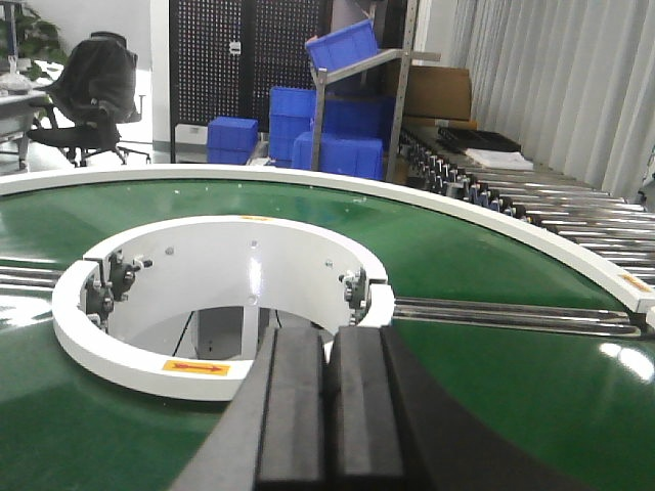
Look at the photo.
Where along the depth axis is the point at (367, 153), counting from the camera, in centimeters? Maybe 257.2 centimeters.
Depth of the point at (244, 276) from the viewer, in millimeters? 1244 millimeters or so.
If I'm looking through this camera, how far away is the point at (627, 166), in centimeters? I'd estimate 221.3 centimeters.
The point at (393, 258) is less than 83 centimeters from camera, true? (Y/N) N
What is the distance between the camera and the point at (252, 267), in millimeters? Its depth is about 1237 millimeters.
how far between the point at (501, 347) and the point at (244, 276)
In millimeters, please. Around 640 millimeters, point to point.
